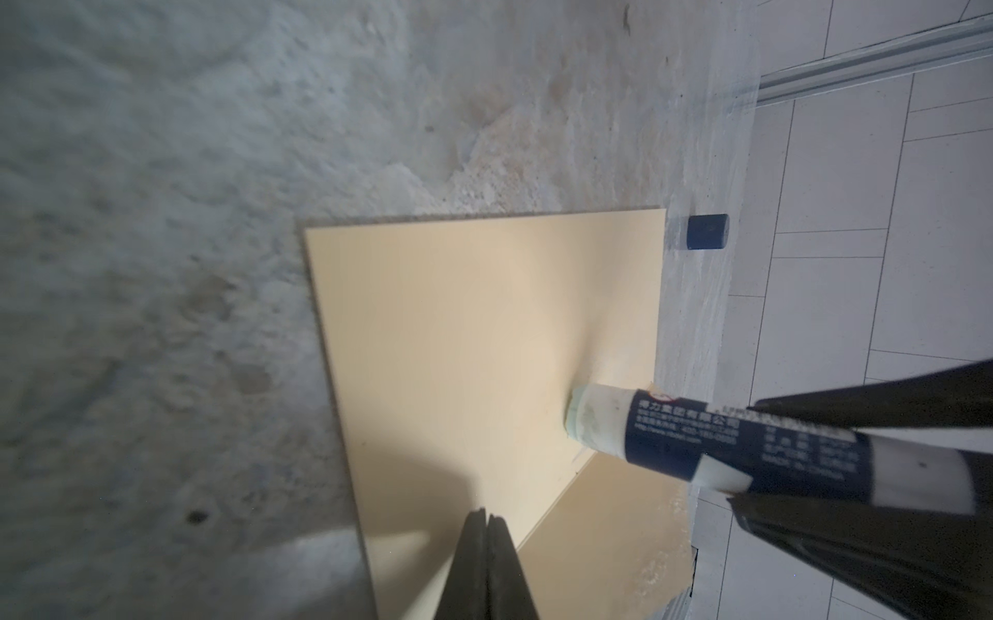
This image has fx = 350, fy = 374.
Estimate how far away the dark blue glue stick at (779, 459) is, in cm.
9.2
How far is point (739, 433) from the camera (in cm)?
10.0
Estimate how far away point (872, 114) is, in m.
0.499
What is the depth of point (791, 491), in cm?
9.2
